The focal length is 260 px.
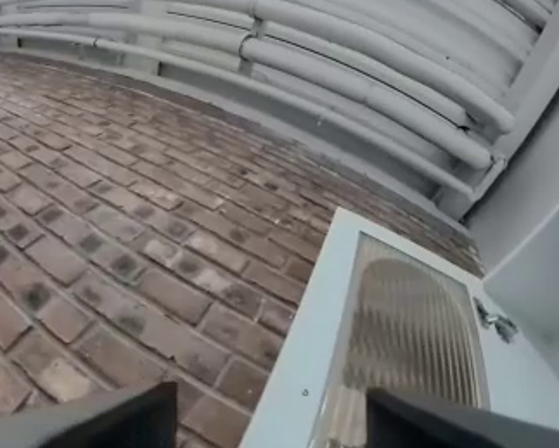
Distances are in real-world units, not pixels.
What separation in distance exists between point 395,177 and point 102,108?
3.825 feet

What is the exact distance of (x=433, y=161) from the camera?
0.913m

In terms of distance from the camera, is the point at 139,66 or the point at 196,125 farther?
the point at 139,66

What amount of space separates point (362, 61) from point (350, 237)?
1057 mm

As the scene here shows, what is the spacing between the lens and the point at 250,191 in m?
0.634

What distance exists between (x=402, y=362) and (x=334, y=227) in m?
0.211

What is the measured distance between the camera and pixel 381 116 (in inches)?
35.74

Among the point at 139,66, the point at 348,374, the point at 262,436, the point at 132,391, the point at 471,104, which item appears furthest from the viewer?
the point at 139,66

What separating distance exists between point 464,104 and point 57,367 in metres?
1.160

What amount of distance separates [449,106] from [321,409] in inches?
53.43

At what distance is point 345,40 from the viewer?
78.8 cm

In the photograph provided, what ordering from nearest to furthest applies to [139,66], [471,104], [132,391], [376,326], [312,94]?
[132,391] < [376,326] < [471,104] < [312,94] < [139,66]

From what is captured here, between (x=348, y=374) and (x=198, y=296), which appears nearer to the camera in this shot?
(x=348, y=374)

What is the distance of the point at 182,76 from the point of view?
1174mm

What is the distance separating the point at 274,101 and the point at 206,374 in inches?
41.38

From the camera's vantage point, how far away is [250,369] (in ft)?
0.996

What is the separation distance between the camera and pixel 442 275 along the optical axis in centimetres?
37.8

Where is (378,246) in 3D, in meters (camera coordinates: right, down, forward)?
(0.151, 0.032, 0.386)

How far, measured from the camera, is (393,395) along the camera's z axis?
69 millimetres

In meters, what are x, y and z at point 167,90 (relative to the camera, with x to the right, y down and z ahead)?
(-0.495, -0.610, 1.081)

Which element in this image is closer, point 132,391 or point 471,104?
point 132,391

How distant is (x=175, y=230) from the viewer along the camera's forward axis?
0.450 m

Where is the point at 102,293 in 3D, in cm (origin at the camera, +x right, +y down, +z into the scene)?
(-24.6, 9.0, 31.2)
